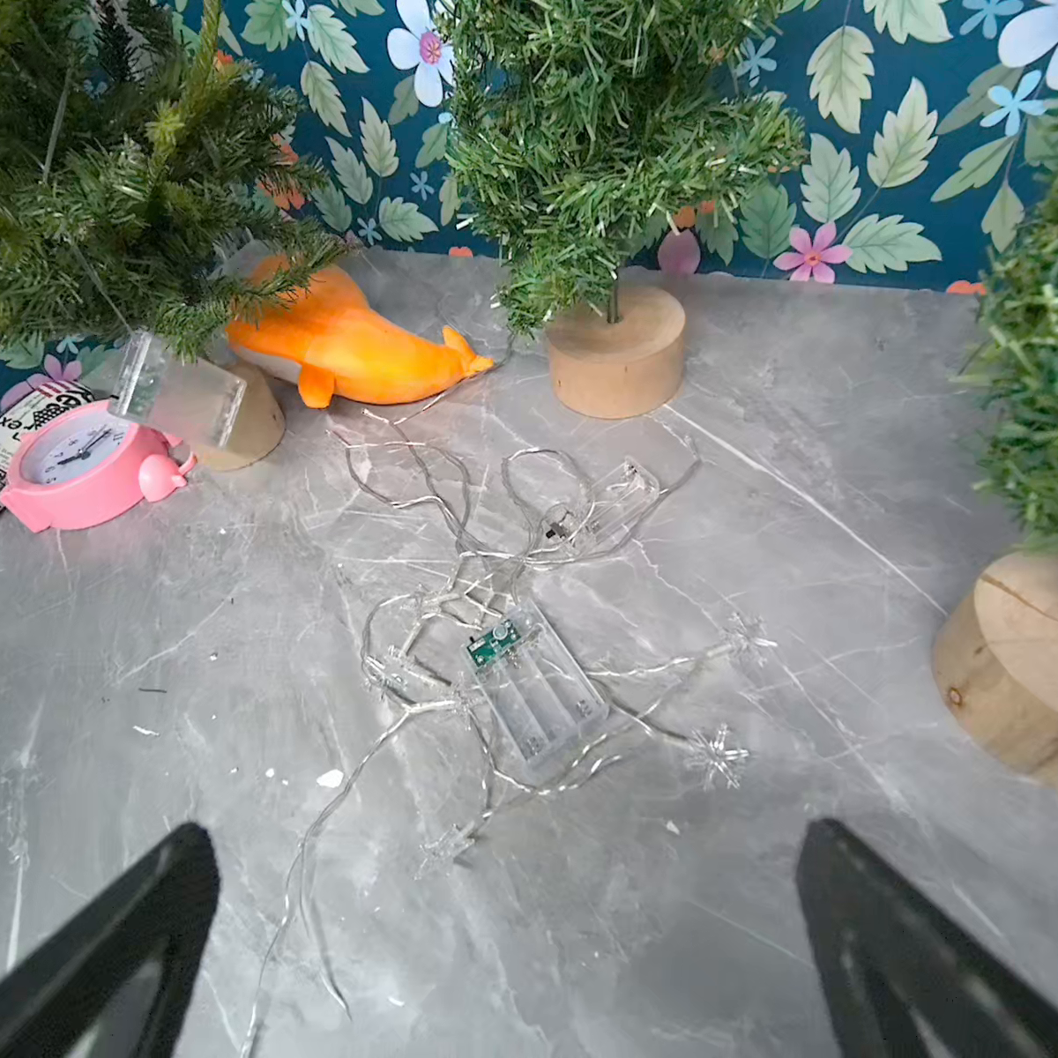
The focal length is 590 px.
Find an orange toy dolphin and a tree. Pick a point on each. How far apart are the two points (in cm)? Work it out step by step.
Orange toy dolphin: pixel (320, 343), depth ≈ 46.9 cm
Tree: pixel (626, 112), depth ≈ 29.6 cm
Difference in the image plane ≈ 21.1 cm
Depth difference = 46.9 - 29.6 = 17.3 cm
Total distance = √(difference in the image plane² + depth difference²) = √(21.1² + 17.3²) = 27.3 cm
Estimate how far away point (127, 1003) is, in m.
0.081
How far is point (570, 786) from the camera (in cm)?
29.8
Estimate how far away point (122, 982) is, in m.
0.078
